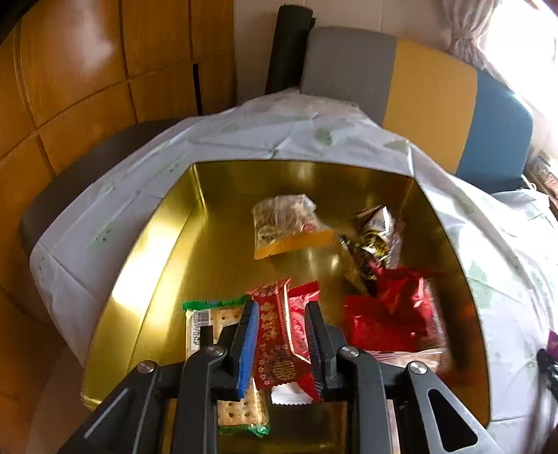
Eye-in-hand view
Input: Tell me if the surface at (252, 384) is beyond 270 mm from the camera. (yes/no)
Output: No.
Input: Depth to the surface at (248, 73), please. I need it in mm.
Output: 1159 mm.
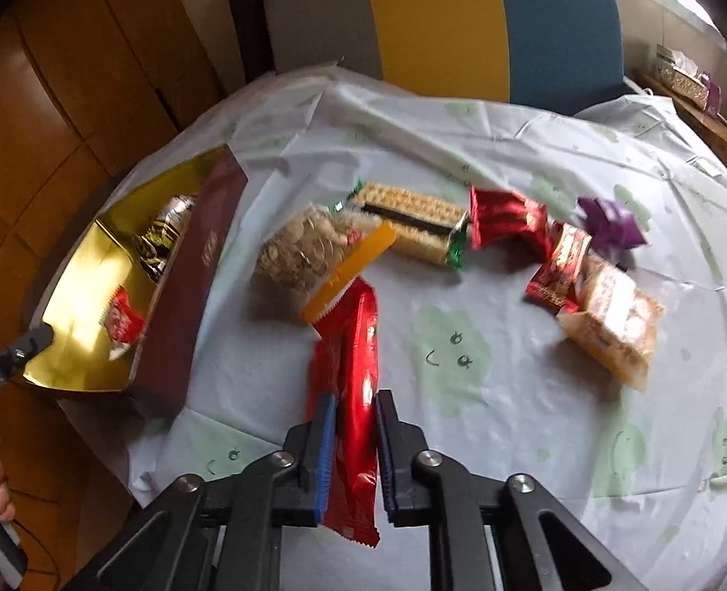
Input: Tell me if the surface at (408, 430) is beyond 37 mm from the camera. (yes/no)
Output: Yes.
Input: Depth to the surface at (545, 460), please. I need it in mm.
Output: 120 mm.
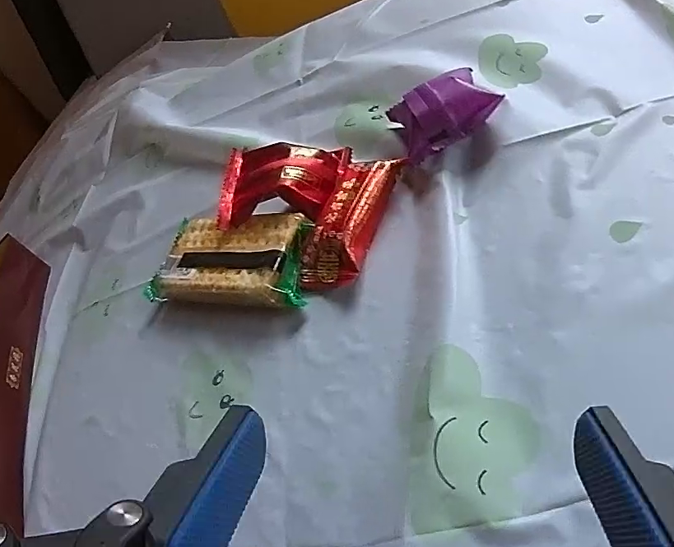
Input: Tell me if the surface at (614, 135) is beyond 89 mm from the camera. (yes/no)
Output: Yes.
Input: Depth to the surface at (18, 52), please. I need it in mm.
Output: 1257 mm.
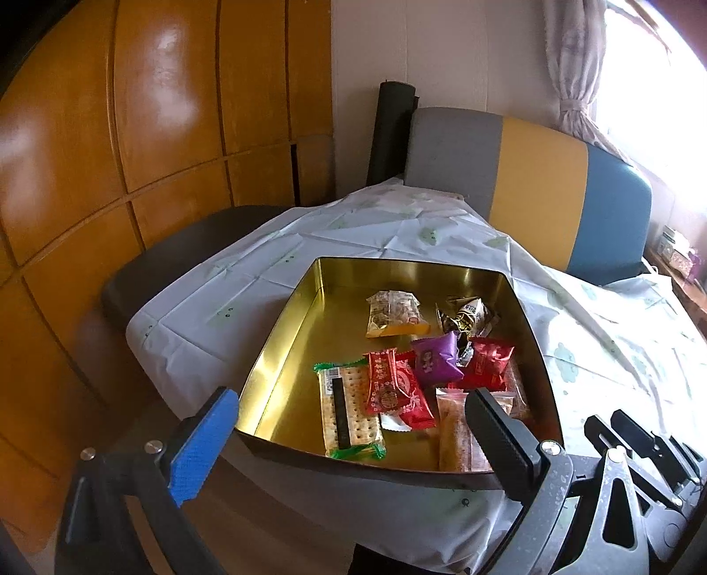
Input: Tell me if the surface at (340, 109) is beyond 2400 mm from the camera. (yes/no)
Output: No.
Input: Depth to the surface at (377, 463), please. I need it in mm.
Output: 206 mm.
